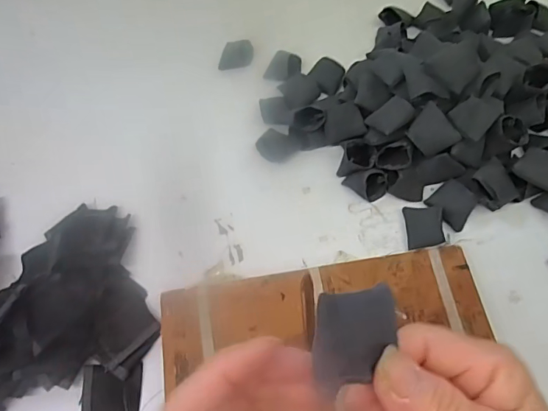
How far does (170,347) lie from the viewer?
14.66 inches

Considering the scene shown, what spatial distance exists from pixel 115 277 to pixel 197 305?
0.08m

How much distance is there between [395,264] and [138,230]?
245 millimetres

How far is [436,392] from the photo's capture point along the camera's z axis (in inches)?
6.15

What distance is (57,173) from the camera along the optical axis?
47.9cm

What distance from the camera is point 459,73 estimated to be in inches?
15.68

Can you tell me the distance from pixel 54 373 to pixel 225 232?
0.611 ft

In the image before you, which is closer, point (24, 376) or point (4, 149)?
point (24, 376)

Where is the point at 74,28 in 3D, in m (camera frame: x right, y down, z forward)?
(-0.271, -0.240, 0.595)

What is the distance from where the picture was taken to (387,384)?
0.16 meters

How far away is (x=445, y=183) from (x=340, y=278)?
5.46 inches

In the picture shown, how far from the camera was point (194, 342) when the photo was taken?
37.1 cm

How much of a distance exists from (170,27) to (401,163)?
14.90 inches

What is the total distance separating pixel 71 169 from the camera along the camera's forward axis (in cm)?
48.3

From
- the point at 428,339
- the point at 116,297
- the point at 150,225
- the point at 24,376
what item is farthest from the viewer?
the point at 150,225

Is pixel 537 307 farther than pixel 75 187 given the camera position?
No

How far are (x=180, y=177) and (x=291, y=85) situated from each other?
163 mm

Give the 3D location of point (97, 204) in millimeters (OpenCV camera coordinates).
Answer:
(-179, -1, 446)

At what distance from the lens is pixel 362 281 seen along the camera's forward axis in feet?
1.26

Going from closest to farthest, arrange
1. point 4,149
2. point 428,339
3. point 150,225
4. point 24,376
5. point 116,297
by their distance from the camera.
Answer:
1. point 428,339
2. point 24,376
3. point 116,297
4. point 150,225
5. point 4,149

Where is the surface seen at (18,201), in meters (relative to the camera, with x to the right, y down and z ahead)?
(-0.266, -0.004, 0.458)

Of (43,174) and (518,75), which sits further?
(43,174)

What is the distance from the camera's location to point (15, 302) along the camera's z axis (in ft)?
1.19
